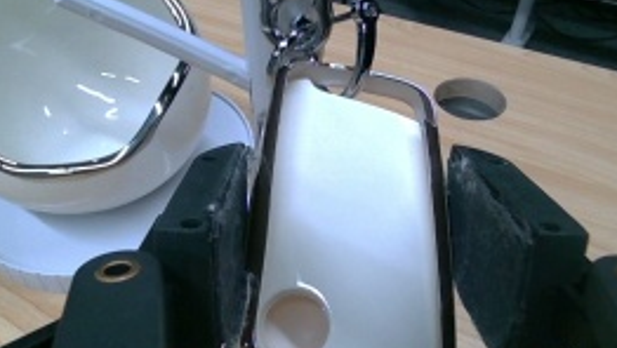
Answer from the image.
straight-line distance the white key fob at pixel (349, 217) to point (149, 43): 7.8 cm
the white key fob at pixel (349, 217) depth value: 8.8 cm
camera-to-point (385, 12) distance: 179.1 cm
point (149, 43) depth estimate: 13.2 cm
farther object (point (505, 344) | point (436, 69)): point (436, 69)
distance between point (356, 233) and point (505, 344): 2.8 cm
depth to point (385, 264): 8.4 cm
